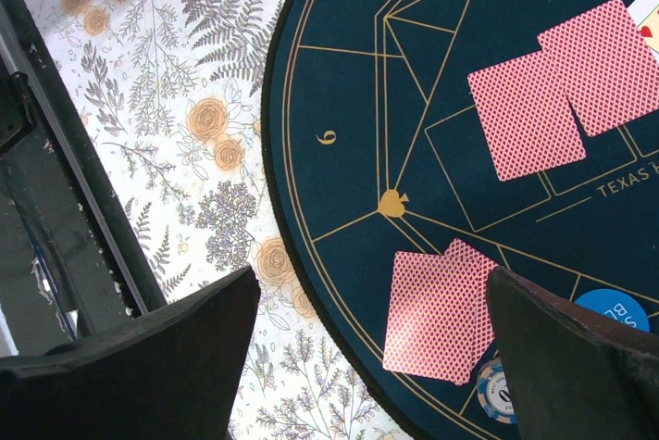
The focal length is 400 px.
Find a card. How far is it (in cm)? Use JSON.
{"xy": [615, 85], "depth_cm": 28.4}
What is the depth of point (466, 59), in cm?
31.0
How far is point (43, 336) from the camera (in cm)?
36.8
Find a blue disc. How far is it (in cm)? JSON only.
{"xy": [607, 301], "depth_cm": 26.7}
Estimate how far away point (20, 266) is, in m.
0.38
